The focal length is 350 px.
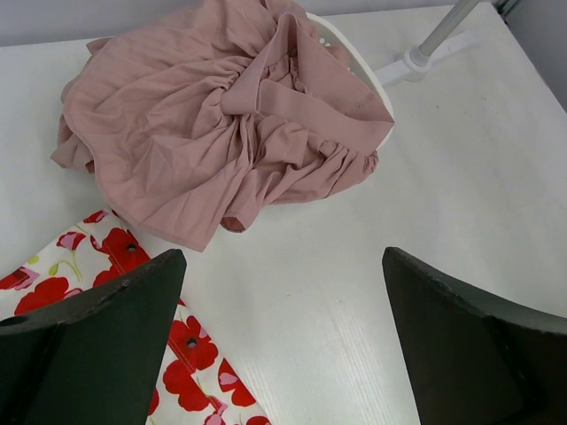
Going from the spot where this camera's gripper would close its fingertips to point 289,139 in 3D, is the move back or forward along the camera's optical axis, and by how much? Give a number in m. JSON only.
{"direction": "forward", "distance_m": 0.216}

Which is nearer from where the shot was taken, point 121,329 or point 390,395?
point 121,329

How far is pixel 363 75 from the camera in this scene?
473 mm

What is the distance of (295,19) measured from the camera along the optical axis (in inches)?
14.66

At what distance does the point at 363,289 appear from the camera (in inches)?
17.87

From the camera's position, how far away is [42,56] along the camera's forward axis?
0.461 meters

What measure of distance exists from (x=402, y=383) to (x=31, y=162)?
52.5cm

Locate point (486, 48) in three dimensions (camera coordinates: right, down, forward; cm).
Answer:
(40.7, -33.9, 69.6)

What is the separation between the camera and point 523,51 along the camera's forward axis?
722 millimetres

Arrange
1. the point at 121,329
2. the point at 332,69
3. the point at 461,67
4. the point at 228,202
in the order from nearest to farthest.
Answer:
the point at 121,329, the point at 228,202, the point at 332,69, the point at 461,67

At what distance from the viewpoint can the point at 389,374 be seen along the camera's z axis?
1.390 feet

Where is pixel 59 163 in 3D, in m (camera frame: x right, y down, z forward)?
(-0.240, -0.055, 0.362)

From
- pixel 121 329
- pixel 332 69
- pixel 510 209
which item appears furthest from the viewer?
pixel 510 209

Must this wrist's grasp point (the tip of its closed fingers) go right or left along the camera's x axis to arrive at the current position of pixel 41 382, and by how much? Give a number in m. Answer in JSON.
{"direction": "left", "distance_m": 0.044}

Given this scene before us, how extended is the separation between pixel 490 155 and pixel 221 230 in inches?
18.72

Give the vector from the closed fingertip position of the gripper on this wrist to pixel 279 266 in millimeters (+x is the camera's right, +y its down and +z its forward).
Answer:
(-7, 47, 290)

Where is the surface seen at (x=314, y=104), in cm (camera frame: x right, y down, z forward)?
(3.1, -12.3, 38.1)

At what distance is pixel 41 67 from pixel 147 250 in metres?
0.291

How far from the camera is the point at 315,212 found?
0.478m

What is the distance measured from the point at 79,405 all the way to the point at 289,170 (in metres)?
0.298

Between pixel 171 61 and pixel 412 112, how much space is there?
39.9cm

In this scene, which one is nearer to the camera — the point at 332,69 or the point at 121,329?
the point at 121,329

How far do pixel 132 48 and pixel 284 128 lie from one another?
18.8 cm

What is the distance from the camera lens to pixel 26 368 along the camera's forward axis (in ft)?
0.198

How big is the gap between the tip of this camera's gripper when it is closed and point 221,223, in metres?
0.188

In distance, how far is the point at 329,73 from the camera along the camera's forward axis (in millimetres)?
385

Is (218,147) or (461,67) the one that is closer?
(218,147)
